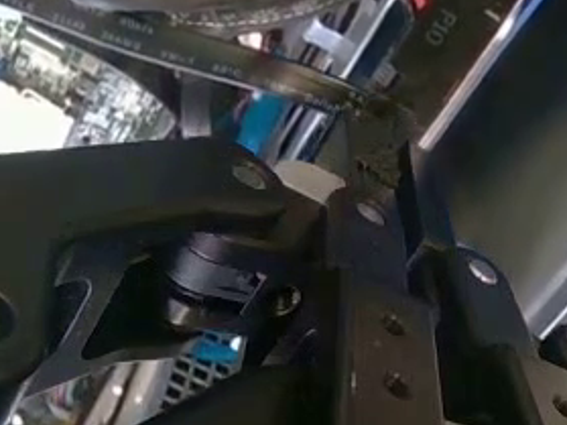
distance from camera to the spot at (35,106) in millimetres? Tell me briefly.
Its depth is about 311 mm.
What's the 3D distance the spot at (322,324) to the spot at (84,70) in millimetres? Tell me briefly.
That's roughly 237 mm.
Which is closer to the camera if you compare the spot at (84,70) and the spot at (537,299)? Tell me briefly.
Going with the spot at (537,299).
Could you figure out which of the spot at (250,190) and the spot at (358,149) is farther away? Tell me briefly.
The spot at (358,149), it's more distant.
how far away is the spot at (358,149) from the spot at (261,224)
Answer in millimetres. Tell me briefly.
The distance is about 36 mm.
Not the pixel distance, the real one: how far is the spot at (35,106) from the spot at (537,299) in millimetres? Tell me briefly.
~205 mm
